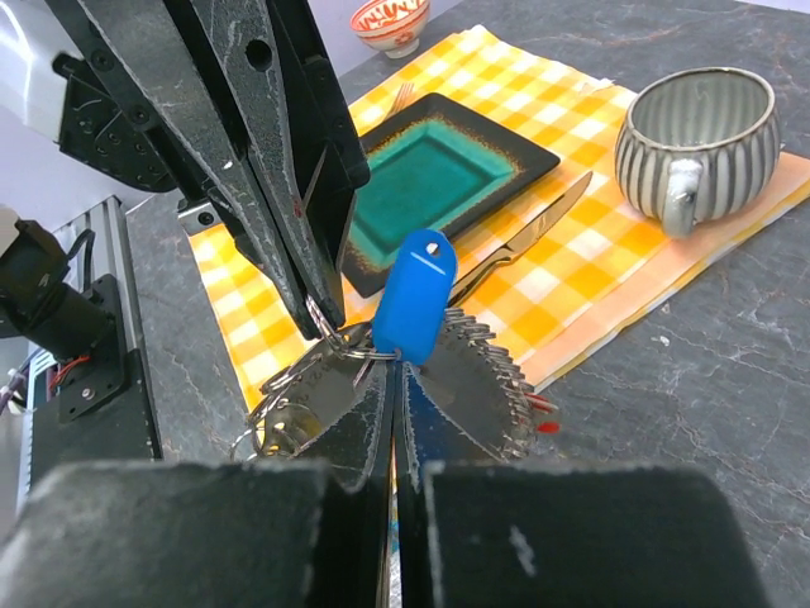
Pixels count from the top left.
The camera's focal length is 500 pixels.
How far ahead of the fingertips is the teal plate seen at (446, 165), measured along the gripper's pointing direction?
A. 1.31 m B. 0.34 m C. 2.57 m D. 0.66 m
Answer: B.
What is the lateral distance, with direction, from the gripper tips to the ribbed grey cup seen at (681, 176)?
A. right: 0.17 m B. left: 0.17 m
Answer: A.
Are the gripper fingertips closer than 0.17 m to the knife seen at (552, 214)?
A. No B. Yes
Answer: A.
